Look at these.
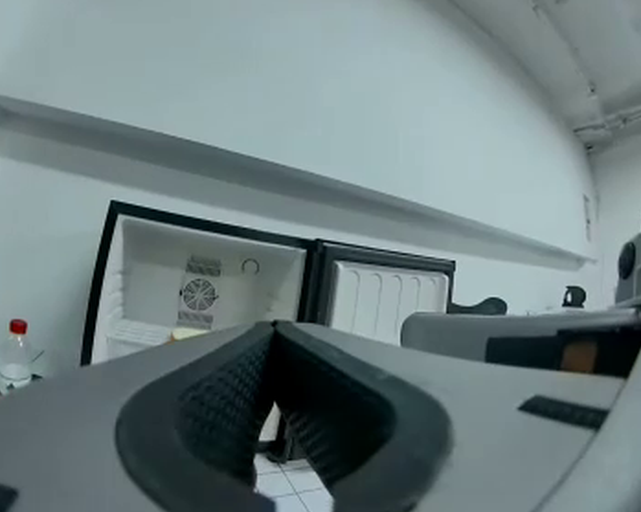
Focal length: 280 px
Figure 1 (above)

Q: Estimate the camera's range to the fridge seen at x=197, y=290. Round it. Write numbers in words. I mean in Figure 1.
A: twenty-six inches
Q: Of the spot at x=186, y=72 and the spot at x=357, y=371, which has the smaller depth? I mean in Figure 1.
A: the spot at x=357, y=371
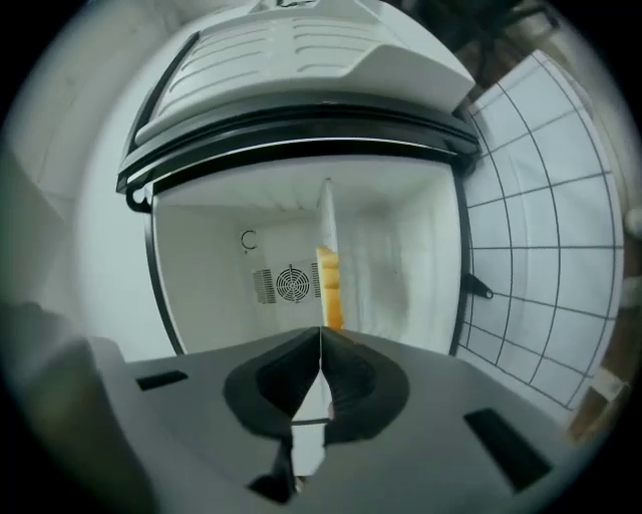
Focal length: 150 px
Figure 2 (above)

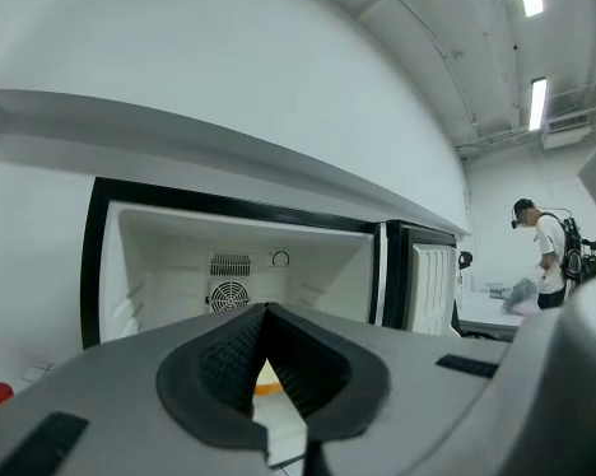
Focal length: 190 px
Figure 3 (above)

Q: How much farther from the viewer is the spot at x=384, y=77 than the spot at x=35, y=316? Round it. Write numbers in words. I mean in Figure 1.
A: eighteen inches
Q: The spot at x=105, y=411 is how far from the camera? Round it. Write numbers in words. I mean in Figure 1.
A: two inches
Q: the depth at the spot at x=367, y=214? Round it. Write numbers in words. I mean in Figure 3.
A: forty-one inches
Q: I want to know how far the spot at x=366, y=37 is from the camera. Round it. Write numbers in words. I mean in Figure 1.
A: thirty-eight inches
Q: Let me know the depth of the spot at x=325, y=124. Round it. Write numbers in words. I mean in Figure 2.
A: four inches
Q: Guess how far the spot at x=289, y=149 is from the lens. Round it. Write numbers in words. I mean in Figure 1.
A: thirty-two inches
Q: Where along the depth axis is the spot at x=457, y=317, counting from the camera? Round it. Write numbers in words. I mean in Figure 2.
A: seven inches
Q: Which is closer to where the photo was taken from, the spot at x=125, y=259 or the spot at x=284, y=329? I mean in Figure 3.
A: the spot at x=284, y=329
